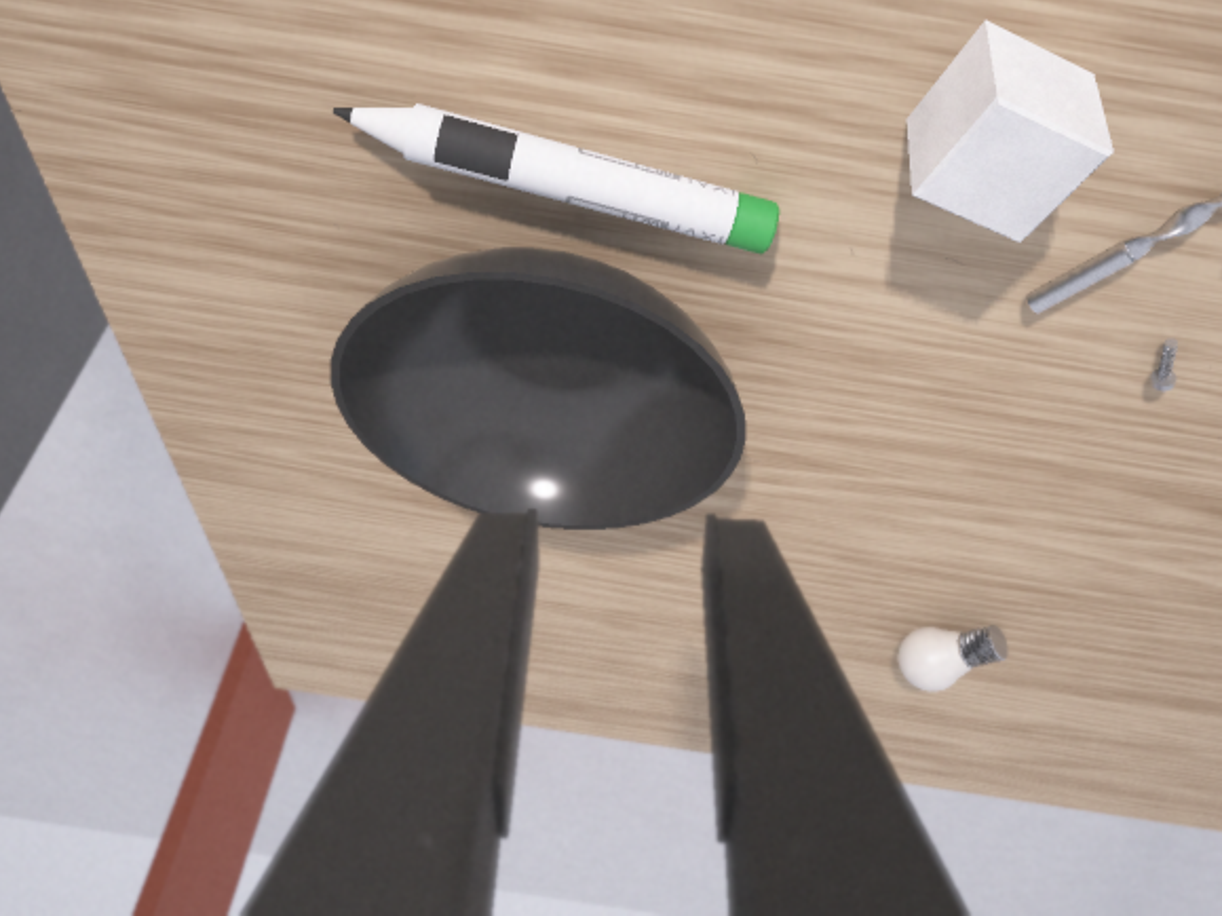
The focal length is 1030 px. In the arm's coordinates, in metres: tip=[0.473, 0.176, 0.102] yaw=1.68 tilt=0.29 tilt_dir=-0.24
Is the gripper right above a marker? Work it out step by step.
Marker: at (570, 174)
Where the gripper would land: above the image
Offset right in the image ≈ -0.033 m
Offset up in the image ≈ -0.080 m
Image right, in the arm's axes = (cos(yaw), sin(yaw)) = (cos(1.68), sin(1.68)) = (-0.109, 0.994)
Image up, in the arm's axes = (-sin(yaw), cos(yaw)) = (-0.994, -0.109)
Move = offset right · image right + offset up · image up = -0.033 · (-0.109, 0.994) + (-0.080) · (-0.994, -0.109) = (0.083, -0.024) m
Target = tip + move = (0.473, 0.176) + (0.083, -0.024) = (0.556, 0.152) m
Distance to move = √(0.083² + (-0.024)²) = 0.086 m
Lined up (within 0.02 m)? 0.086 ≥ 0.02, so no
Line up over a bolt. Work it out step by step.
Bolt: at (1163, 372)
Where the gripper would land: above the image
Offset right in the image ≈ 0.158 m
Offset up in the image ≈ -0.144 m
Image right, in the arm's axes = (cos(yaw), sin(yaw)) = (cos(1.68), sin(1.68)) = (-0.109, 0.994)
Image up, in the arm's axes = (-sin(yaw), cos(yaw)) = (-0.994, -0.109)
Move = offset right · image right + offset up · image up = 0.158 · (-0.109, 0.994) + (-0.144) · (-0.994, -0.109) = (0.126, 0.173) m
Target = tip + move = (0.473, 0.176) + (0.126, 0.173) = (0.599, 0.349) m
Distance to move = √(0.126² + 0.173²) = 0.214 m
Lined up already (within 0.02 m)? 0.214 ≥ 0.02, so no
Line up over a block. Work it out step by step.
Block: at (1005, 134)
Where the gripper would land: above the image
Offset right in the image ≈ 0.072 m
Offset up in the image ≈ -0.039 m
Image right, in the arm's axes = (cos(yaw), sin(yaw)) = (cos(1.68), sin(1.68)) = (-0.109, 0.994)
Image up, in the arm's axes = (-sin(yaw), cos(yaw)) = (-0.994, -0.109)
Move = offset right · image right + offset up · image up = 0.072 · (-0.109, 0.994) + (-0.039) · (-0.994, -0.109) = (0.031, 0.076) m
Target = tip + move = (0.473, 0.176) + (0.031, 0.076) = (0.504, 0.252) m
Distance to move = √(0.031² + 0.076²) = 0.082 m
Lined up already (within 0.02 m)? 0.082 ≥ 0.02, so no
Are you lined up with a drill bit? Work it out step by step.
Drill bit: at (1144, 243)
Where the gripper would land: above the image
Offset right in the image ≈ 0.131 m
Offset up in the image ≈ -0.092 m
Image right, in the arm's axes = (cos(yaw), sin(yaw)) = (cos(1.68), sin(1.68)) = (-0.109, 0.994)
Image up, in the arm's axes = (-sin(yaw), cos(yaw)) = (-0.994, -0.109)
Move = offset right · image right + offset up · image up = 0.131 · (-0.109, 0.994) + (-0.092) · (-0.994, -0.109) = (0.077, 0.140) m
Target = tip + move = (0.473, 0.176) + (0.077, 0.140) = (0.550, 0.316) m
Distance to move = √(0.077² + 0.140²) = 0.160 m
Lined up (within 0.02 m)? 0.160 ≥ 0.02, so no
